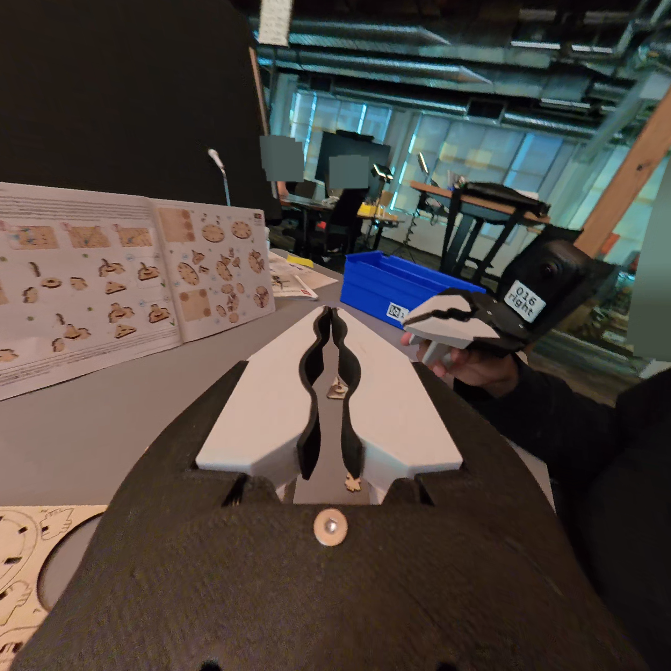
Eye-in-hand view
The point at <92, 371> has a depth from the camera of 28.2 centimeters.
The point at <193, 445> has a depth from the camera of 6.8 centimeters.
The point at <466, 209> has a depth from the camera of 160.9 centimeters.
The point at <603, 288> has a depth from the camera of 408.1 centimeters.
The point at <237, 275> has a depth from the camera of 42.4 centimeters.
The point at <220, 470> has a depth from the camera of 6.3 centimeters.
